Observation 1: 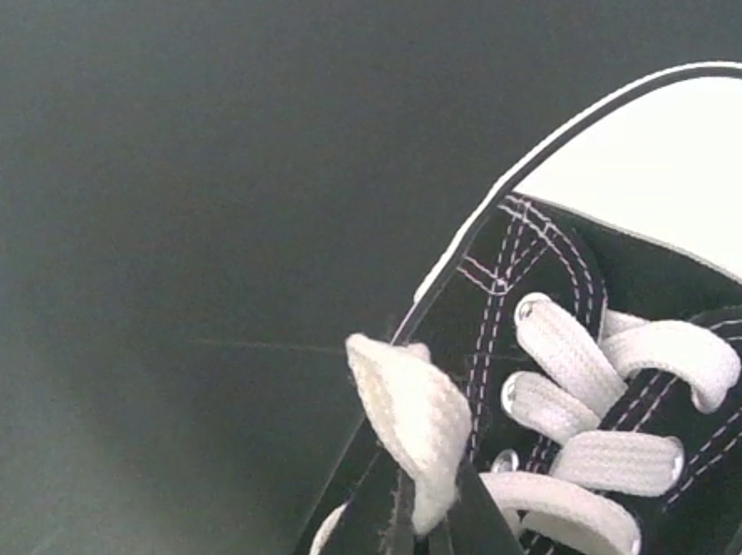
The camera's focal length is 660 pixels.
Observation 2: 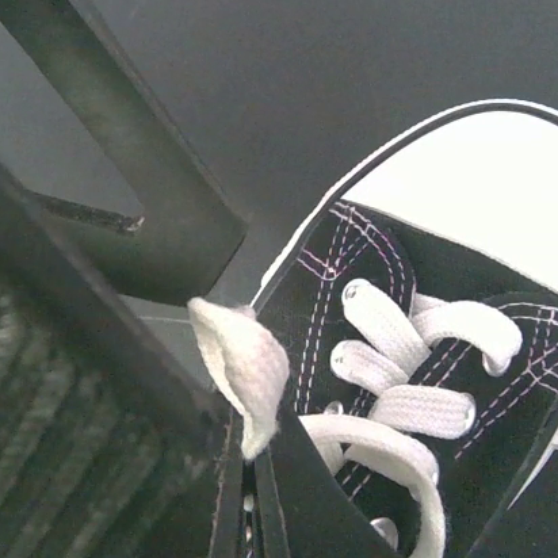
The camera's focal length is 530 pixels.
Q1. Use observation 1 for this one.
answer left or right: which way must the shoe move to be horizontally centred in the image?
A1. Left

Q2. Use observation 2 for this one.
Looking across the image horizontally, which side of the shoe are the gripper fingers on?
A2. Left

